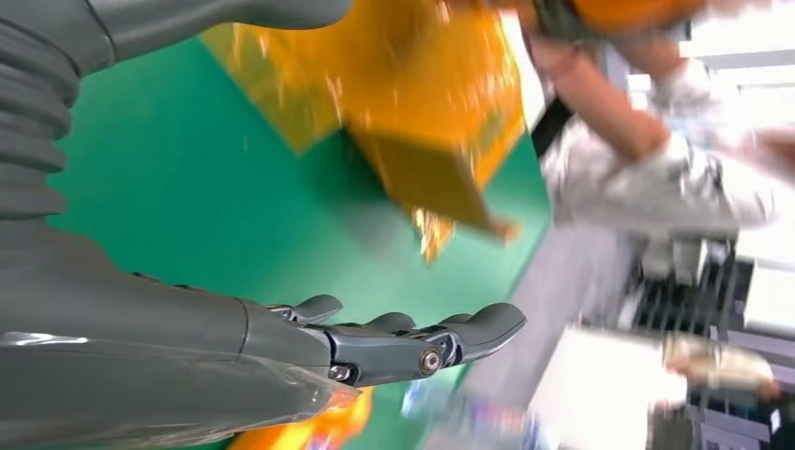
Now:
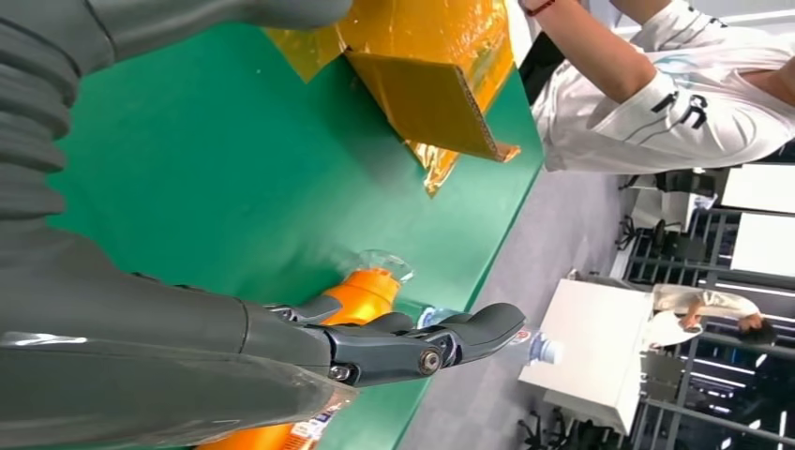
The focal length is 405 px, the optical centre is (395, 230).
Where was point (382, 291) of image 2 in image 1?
hidden
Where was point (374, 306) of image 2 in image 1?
hidden
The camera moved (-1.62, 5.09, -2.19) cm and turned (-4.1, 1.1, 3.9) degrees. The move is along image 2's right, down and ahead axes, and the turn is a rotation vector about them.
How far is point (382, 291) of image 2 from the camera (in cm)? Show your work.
Same point in image 1: hidden, so can't triangulate
Depth: about 43.4 cm
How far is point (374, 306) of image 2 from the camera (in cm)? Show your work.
Same point in image 1: hidden, so can't triangulate
Depth: about 42.5 cm
